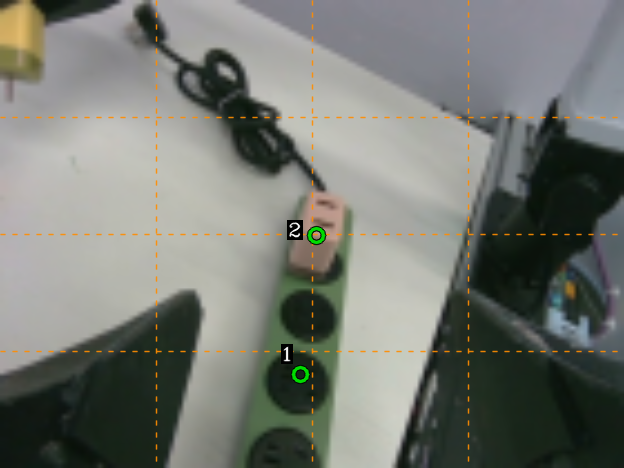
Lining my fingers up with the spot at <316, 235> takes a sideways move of 0.5 cm left.
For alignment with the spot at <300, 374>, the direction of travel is left.
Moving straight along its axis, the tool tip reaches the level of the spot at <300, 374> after 2.1 cm.
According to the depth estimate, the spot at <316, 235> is 26.2 cm from the camera.
